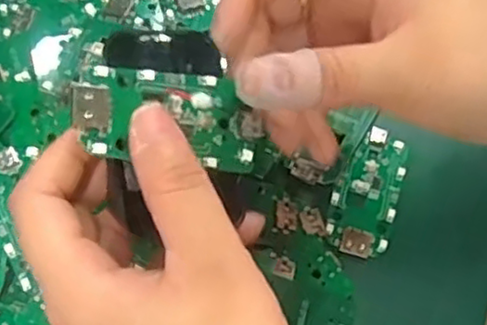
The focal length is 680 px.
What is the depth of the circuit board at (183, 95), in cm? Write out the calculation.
Edge pixels: (70, 111), (264, 134)
Actual size: about 6.3 cm
Size in pixels = sqrt((264 - 70)^2 + (134 - 111)^2) = 195 px
Distance from the camera = focal length * actual size / size in pixels = 680 * 6.3 / 195 = 22.0 cm
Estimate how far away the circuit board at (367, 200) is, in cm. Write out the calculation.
Edge pixels: (381, 127), (350, 255)
Actual size: about 6.3 cm
Size in pixels = sqrt((381 - 350)^2 + (255 - 127)^2) = 132 px
Distance from the camera = focal length * actual size / size in pixels = 680 * 6.3 / 132 = 32.5 cm
